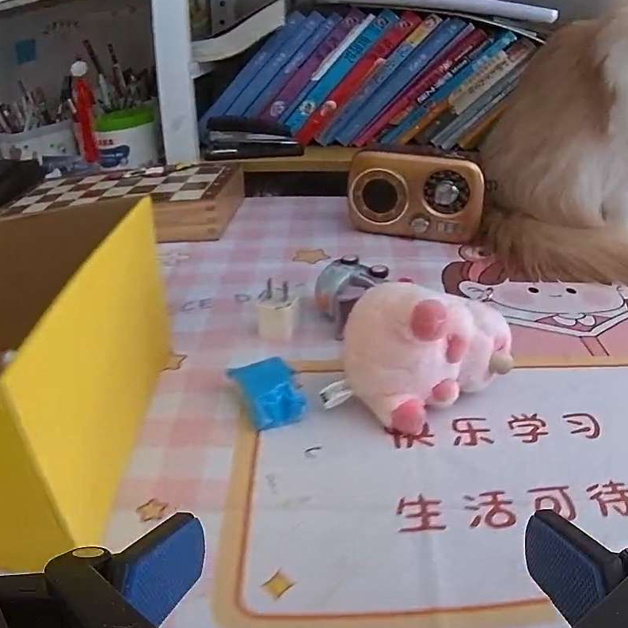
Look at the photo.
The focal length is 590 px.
how far away is the small brown radio at [416, 192] from the camera in this shot
57.0cm.
So how long's the small brown radio at [416, 192]?
13.9cm.
In this picture, how far from the camera is the pink desk mat at [525, 466]?
33.6cm.
